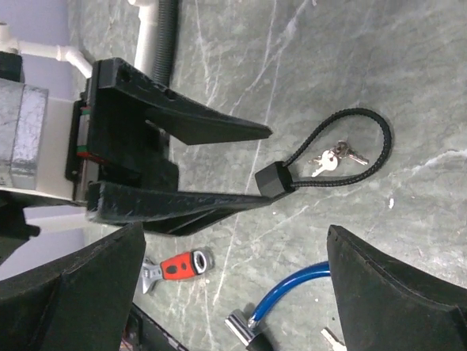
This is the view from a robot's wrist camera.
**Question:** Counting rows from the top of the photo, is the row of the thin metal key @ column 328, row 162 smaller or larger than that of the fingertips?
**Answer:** The row number is smaller for the thin metal key @ column 328, row 162.

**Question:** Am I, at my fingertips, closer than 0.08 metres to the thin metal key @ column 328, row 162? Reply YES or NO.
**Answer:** NO

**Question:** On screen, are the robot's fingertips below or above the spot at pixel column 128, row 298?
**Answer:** The robot's fingertips appear above the spot at pixel column 128, row 298 in the picture.

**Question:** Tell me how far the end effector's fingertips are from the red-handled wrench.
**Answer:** I estimate 0.35 metres.

